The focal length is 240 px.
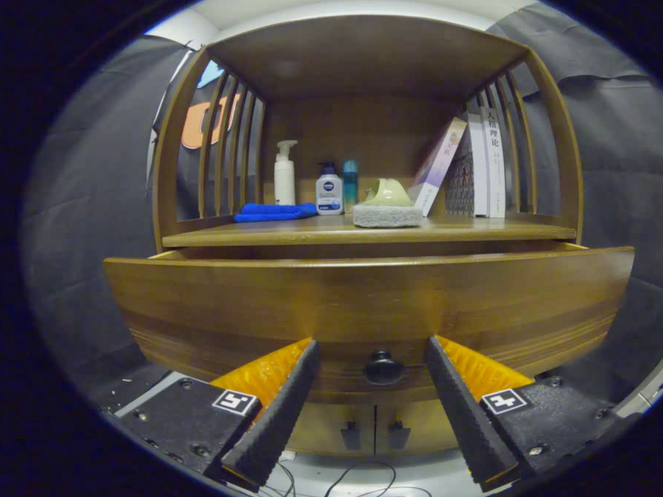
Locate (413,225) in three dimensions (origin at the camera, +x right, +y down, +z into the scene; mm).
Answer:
(83, -27, 230)

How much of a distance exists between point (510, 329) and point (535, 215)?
267mm

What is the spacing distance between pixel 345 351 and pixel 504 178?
434mm

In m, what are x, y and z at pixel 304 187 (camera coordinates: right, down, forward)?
(-0.071, -0.171, 0.564)

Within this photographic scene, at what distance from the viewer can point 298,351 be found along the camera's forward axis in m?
0.129

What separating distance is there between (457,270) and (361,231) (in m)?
0.111

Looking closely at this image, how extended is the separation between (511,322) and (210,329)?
224 millimetres

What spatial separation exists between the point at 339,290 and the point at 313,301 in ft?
0.061

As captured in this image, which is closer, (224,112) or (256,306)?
(256,306)

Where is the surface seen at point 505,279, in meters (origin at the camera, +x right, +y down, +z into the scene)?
(0.109, 0.023, 0.120)

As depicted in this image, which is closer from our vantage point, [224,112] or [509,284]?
[509,284]

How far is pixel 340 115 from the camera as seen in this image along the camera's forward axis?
1.669 feet

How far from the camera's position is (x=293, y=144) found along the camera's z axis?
19.26 inches

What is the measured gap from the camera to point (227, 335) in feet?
0.504

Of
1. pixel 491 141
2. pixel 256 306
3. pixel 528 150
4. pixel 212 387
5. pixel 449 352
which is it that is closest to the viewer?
pixel 212 387

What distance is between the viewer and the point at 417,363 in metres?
0.139

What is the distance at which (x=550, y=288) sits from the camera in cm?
11.5

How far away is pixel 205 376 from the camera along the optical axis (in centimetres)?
16.9

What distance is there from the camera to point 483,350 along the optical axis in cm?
13.2

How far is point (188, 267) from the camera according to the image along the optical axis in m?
0.147

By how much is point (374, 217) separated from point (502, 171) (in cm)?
32.2

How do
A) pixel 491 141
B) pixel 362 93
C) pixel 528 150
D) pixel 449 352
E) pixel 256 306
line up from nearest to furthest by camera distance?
pixel 449 352
pixel 256 306
pixel 528 150
pixel 491 141
pixel 362 93

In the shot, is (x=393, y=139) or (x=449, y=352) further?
(x=393, y=139)
